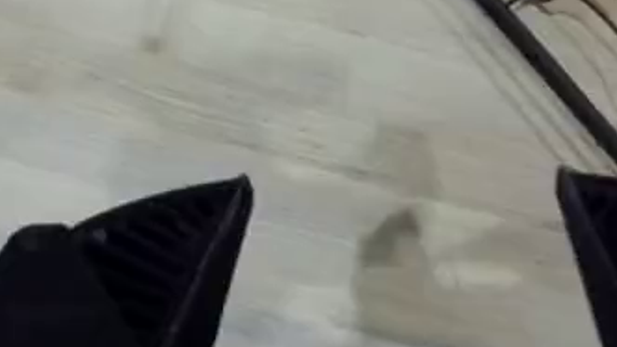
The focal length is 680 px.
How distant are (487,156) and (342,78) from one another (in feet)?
0.35

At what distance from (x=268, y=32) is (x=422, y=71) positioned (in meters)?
0.11

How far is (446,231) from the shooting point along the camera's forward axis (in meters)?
0.42

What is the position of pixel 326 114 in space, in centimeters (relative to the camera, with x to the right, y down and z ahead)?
(1.2, -3.9, 44.0)

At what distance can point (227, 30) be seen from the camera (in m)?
0.46

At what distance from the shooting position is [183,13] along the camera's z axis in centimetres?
46.5

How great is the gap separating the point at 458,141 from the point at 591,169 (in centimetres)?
8.4

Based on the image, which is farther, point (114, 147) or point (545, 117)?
point (114, 147)

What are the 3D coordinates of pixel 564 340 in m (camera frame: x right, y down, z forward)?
(0.153, 0.101, 0.399)

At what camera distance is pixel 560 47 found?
16.29 inches

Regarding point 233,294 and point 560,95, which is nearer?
point 560,95

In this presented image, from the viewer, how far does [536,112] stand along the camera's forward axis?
1.355 feet

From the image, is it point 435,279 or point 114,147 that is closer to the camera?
point 435,279

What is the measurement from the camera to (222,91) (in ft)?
1.49

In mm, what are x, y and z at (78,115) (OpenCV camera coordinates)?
(-151, -39, 473)

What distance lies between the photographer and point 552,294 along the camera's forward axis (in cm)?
40.2

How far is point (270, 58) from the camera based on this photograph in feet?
1.48

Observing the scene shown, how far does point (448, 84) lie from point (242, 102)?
0.14 m

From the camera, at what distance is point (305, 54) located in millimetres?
446

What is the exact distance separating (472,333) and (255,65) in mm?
219
